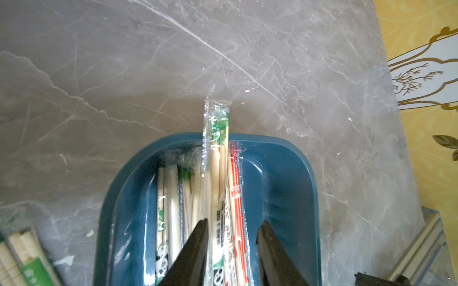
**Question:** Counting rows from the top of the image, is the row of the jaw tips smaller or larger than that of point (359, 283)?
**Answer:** Smaller

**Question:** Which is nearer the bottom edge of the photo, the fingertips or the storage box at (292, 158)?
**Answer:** The fingertips

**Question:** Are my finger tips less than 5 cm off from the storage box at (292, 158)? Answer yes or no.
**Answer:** No

